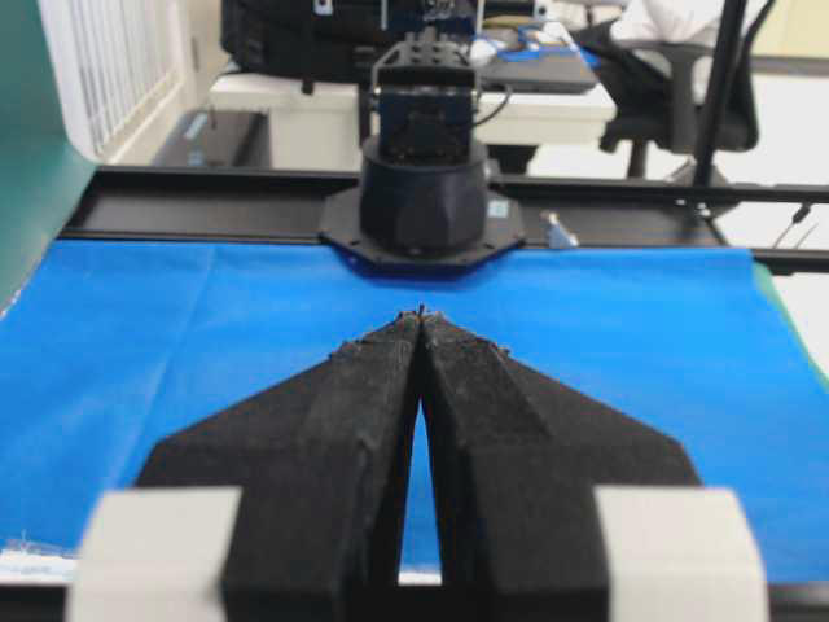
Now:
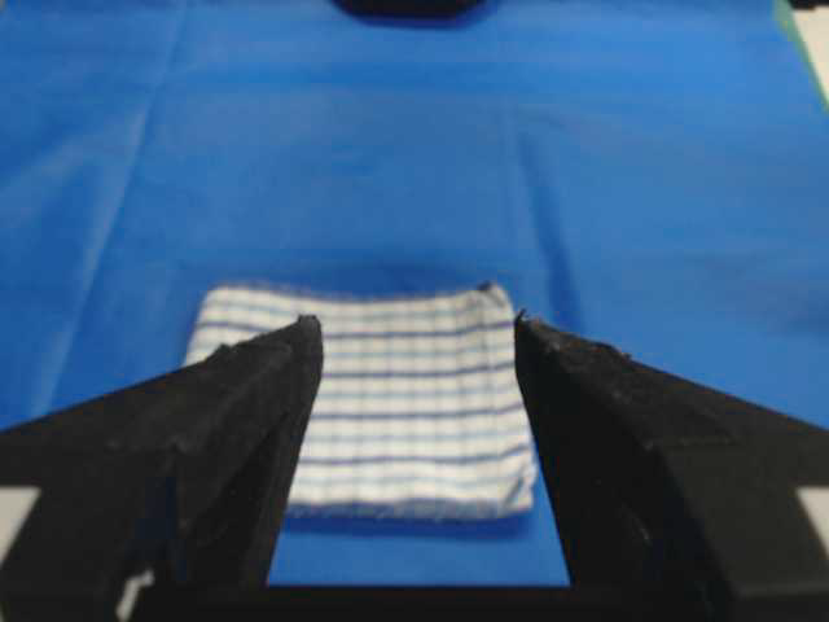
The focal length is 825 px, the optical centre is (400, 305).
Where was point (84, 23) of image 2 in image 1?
[114, 281]
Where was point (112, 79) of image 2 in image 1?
[134, 332]
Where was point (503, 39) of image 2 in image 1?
[503, 300]
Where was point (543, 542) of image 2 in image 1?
out of view
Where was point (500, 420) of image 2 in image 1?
out of view
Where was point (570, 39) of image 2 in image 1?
[566, 300]
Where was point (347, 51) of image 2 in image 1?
[357, 309]
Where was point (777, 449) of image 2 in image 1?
on the gripper
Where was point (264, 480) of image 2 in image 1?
on the gripper
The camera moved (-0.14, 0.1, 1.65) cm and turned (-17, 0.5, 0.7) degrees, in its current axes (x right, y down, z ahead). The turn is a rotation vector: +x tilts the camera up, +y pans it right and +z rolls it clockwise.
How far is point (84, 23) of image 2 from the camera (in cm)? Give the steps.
Same point in image 1: (114, 281)
Lens distortion: small
With the camera's turn undone = (114, 281) rotated by (17, -0.5, -0.7) degrees = (88, 30)
Disparity in y = 30 - 23 = 7 px, too small to triangulate
Estimated depth ≈ 71.0 cm
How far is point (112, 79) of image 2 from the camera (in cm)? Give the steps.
Same point in image 1: (134, 332)
Lens distortion: small
With the camera's turn undone = (134, 332) rotated by (17, -0.5, -0.7) degrees = (115, 85)
Disparity in y = 85 - 79 = 6 px, too small to triangulate
Estimated depth ≈ 65.1 cm
